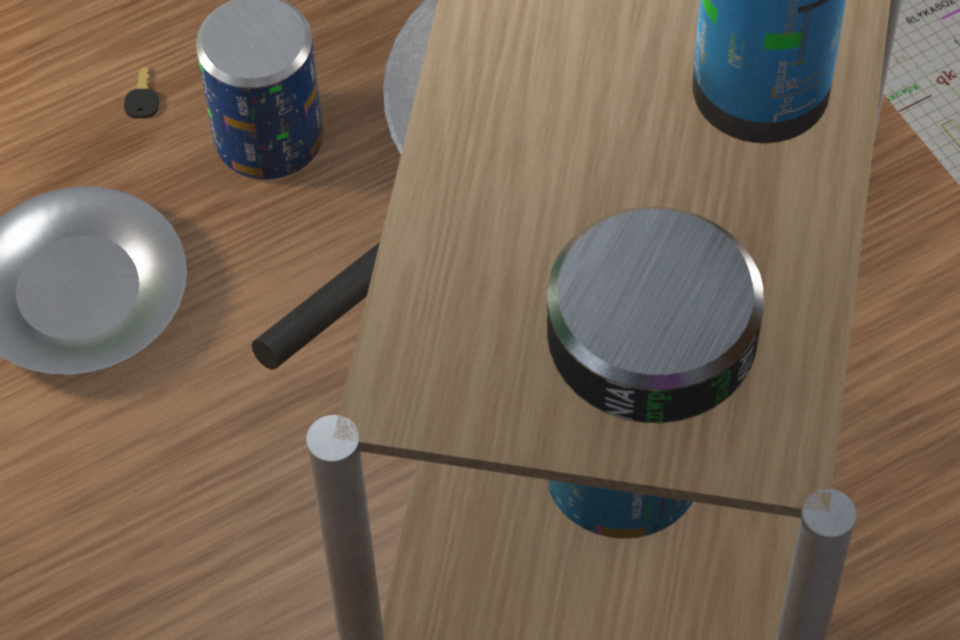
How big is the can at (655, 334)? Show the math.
Actual span: about 8.7 cm
Opposite edges: (655, 207), (655, 422)
Span in pixels = 422 - 207 = 215 px
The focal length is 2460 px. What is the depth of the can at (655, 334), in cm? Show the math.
Depth = focal length * actual span / span in pixels = 2460 * 8.7 / 215 = 99.5 cm
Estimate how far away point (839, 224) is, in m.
1.020
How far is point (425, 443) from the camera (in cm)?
97.0
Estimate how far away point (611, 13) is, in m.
1.081
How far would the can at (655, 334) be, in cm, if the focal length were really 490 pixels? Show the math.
Depth = focal length * actual span / span in pixels = 490 * 8.7 / 215 = 19.8 cm
